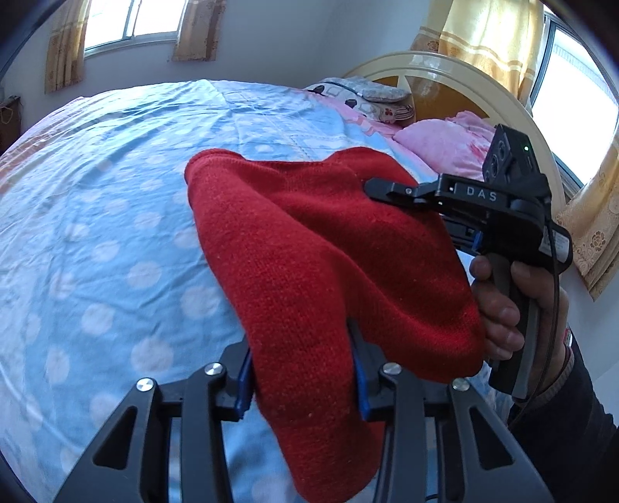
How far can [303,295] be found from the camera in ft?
0.300

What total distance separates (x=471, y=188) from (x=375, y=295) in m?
0.088

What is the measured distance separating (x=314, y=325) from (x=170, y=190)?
24.1 cm

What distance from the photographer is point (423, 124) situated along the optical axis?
67.6 centimetres

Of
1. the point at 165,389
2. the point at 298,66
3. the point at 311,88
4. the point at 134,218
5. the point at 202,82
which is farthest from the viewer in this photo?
the point at 298,66

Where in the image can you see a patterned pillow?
(360, 93)

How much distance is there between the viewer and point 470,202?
10.9 centimetres

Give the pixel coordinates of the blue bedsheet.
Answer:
(97,232)

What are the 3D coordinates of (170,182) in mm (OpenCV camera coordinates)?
(-160, -99, 243)

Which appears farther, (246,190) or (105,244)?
(105,244)

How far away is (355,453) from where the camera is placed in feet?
0.234

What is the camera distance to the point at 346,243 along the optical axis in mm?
140

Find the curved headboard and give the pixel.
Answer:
(445, 74)

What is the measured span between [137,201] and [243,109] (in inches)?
17.98

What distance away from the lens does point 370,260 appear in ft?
0.456

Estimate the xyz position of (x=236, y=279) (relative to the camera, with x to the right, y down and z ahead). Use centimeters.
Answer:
(-2.9, 0.7, 10.0)

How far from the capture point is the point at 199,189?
139 millimetres

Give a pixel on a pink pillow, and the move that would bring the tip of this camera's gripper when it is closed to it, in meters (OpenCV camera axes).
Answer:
[445, 143], offset (0.475, -0.433, 0.475)

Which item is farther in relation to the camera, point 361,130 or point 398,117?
point 398,117

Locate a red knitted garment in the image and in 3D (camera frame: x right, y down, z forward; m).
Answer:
[310, 248], at (0.003, -0.007, 0.105)

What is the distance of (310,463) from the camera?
0.221 ft

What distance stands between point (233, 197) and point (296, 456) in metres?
0.129
